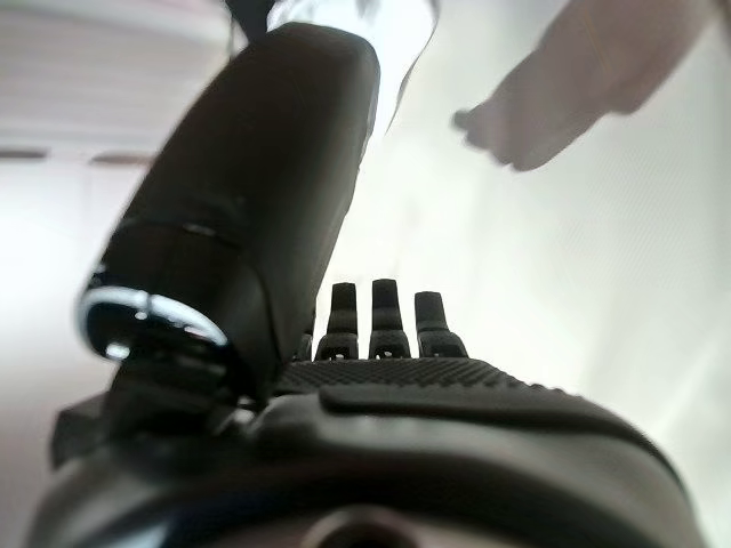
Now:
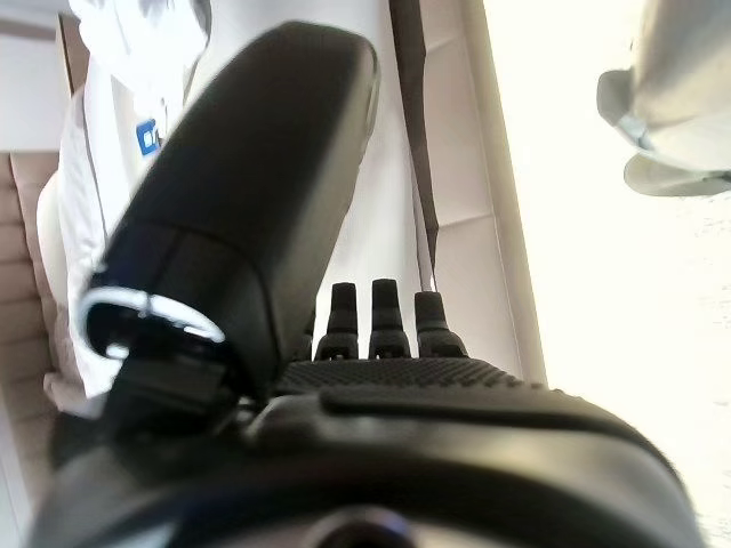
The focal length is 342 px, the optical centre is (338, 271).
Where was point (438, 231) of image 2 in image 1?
out of view
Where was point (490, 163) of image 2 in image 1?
out of view
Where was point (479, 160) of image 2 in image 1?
out of view
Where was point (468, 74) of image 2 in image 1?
out of view
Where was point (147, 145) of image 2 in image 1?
hidden
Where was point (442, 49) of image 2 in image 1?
out of view
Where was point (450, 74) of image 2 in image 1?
out of view
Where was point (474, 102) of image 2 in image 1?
out of view
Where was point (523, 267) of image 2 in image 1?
out of view
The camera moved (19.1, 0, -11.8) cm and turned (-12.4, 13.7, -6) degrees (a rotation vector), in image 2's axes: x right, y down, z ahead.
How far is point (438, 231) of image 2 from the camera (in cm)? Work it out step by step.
Same point in image 1: out of view, so can't triangulate
Depth ~ 45.2 cm
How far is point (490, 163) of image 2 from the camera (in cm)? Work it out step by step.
Same point in image 1: out of view, so can't triangulate
Depth ~ 43.2 cm
